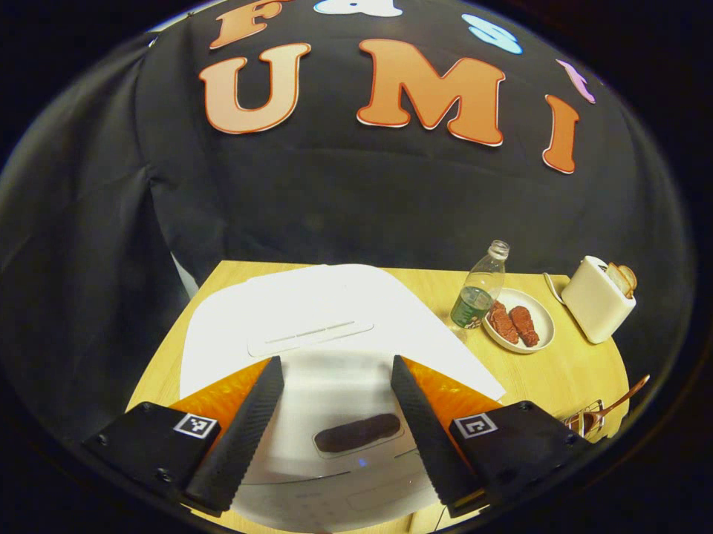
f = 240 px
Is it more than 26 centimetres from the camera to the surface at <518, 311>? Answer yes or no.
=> yes
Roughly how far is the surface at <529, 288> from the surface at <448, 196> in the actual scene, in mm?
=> That's roughly 368 millimetres.
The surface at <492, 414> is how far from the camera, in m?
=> The camera is 0.066 metres from the surface at <492, 414>.
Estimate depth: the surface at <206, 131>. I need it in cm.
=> 45.8 centimetres from the camera.
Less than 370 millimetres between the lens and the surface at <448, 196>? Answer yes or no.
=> no
